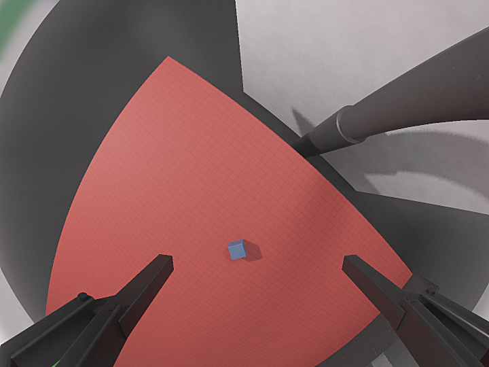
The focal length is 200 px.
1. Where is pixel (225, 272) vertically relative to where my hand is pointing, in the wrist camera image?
Should be 0.179 m down.
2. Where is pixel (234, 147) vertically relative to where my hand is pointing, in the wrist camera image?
Should be 0.101 m up.
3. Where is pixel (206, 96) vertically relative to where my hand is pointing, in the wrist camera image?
Should be 0.218 m up.
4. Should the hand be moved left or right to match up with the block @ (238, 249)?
That's left.
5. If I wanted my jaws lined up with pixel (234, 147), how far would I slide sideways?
Should be 0.032 m to the left.
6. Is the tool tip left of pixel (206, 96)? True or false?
false
